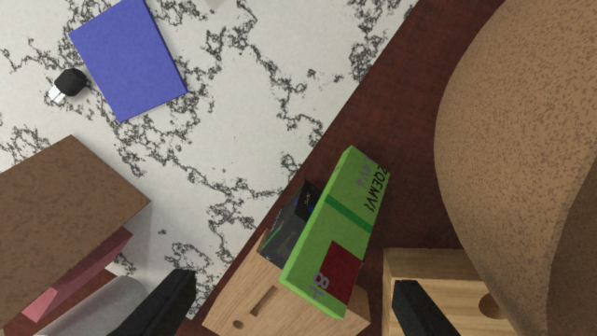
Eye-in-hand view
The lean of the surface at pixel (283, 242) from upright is 90 degrees.
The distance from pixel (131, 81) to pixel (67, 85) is 6cm.
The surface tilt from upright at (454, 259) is 0 degrees.
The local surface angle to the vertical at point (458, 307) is 90 degrees.
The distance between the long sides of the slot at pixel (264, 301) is 1cm.
